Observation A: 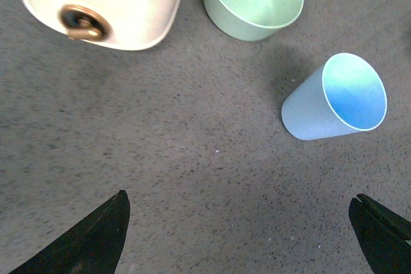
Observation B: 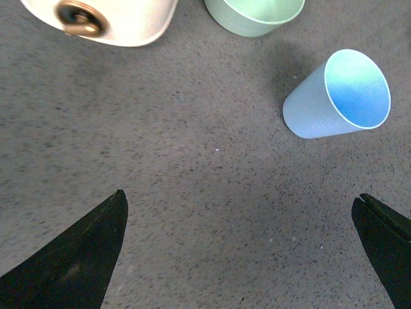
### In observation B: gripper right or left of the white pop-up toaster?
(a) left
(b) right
(b)

